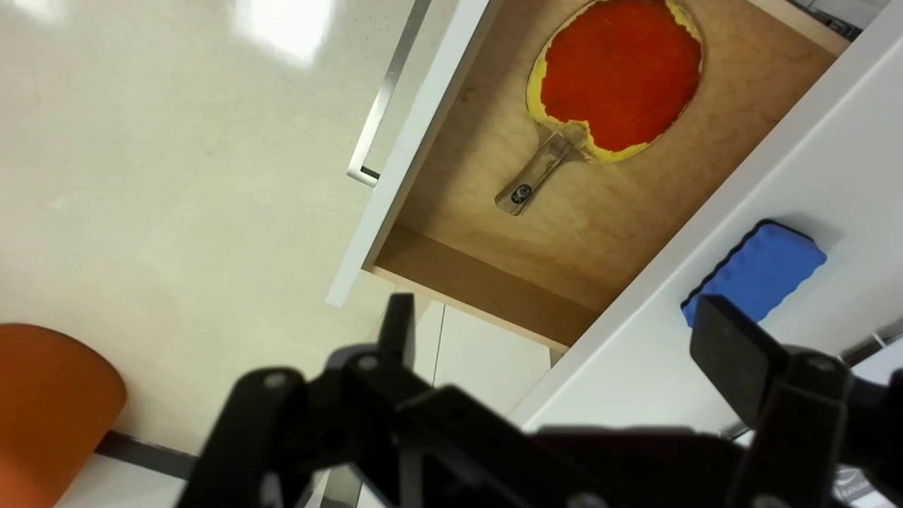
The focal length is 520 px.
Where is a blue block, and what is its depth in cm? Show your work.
Location: (762, 271)
Edges: (725, 256), (774, 308)
Apparent size = sqrt((774 - 725)**2 + (308 - 256)**2) = 71 px
True size ~ 5.8 cm
Depth = focal length * true size / apparent size = 520 * 5.8 / 71 = 42.5 cm
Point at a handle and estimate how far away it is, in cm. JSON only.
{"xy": [532, 177], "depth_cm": 55.9}
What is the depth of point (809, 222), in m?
0.393
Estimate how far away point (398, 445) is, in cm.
9.8
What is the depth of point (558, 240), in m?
0.619
